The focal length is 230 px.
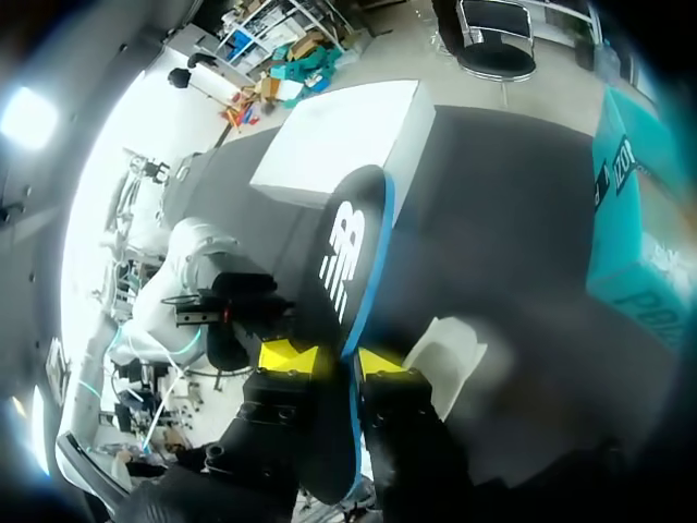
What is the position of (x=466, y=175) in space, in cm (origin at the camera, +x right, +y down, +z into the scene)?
(21.3, -15.0, 33.0)

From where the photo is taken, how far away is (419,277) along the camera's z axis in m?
0.343

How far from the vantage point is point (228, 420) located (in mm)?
1729

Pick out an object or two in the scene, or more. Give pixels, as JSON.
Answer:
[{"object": "black insole", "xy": [345, 250]}]

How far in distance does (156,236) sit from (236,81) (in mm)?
3351

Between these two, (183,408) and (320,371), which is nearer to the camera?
(320,371)

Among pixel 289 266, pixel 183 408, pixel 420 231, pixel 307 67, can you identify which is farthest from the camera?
pixel 183 408

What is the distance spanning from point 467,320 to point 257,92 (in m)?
4.022

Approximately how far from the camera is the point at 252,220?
67.6cm

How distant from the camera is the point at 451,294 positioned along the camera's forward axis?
309mm

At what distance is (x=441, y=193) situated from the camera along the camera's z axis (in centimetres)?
35.1

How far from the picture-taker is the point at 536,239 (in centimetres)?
24.5

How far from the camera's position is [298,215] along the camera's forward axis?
544 millimetres

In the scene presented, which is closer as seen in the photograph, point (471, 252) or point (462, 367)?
point (462, 367)

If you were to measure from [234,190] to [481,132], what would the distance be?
0.866 metres

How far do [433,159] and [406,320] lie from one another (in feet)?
0.957

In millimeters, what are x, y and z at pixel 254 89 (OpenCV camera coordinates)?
(-1602, -3201, 3113)

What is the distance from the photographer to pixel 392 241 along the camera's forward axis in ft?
1.264
